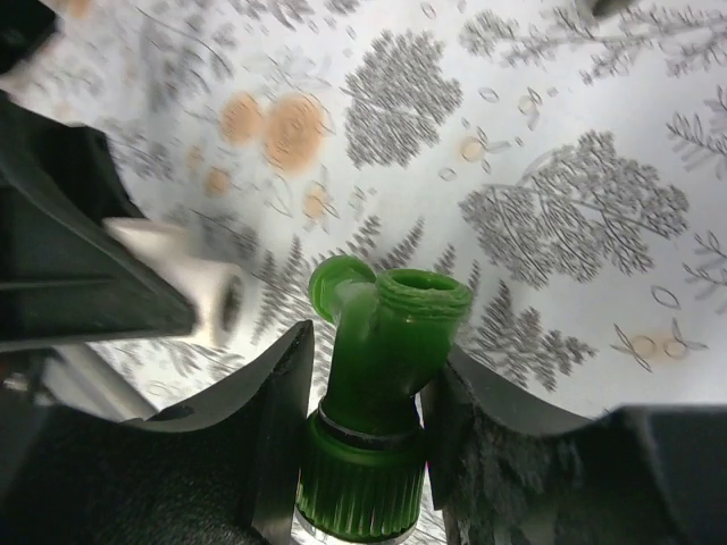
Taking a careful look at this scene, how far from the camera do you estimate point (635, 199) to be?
0.492 feet

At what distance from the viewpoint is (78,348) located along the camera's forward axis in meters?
0.315

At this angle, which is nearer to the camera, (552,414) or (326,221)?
(552,414)

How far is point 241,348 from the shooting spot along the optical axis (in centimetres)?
23.6

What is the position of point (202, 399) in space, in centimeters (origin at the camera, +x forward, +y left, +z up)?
(8.5, 3.2, -2.3)

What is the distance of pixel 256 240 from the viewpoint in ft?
0.771

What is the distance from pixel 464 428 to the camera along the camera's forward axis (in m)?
0.075

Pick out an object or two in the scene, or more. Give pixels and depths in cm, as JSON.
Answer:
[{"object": "green faucet", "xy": [386, 329], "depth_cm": 10.1}]

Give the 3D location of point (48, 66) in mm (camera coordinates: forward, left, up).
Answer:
(362, 263, 174)

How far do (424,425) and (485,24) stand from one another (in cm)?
15.8

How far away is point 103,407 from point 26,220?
0.174 meters

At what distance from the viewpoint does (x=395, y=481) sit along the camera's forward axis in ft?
0.343

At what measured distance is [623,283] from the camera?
150 millimetres

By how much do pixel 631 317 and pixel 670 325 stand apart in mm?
11

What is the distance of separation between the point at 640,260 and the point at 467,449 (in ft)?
0.370

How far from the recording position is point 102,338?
0.174m

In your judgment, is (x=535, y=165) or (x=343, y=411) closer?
(x=343, y=411)

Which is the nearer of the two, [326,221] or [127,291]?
[127,291]
